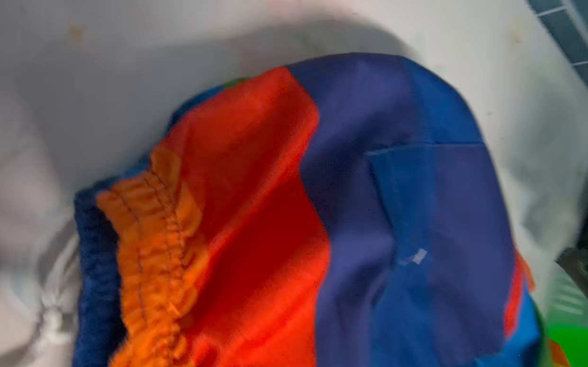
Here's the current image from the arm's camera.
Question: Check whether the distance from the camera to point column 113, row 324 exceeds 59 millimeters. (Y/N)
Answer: Y

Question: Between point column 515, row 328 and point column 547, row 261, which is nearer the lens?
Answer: It's point column 515, row 328.

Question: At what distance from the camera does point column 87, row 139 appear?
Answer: That's 118 millimeters.

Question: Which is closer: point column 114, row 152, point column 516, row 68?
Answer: Going with point column 114, row 152.

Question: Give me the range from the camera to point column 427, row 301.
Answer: Around 202 millimeters.

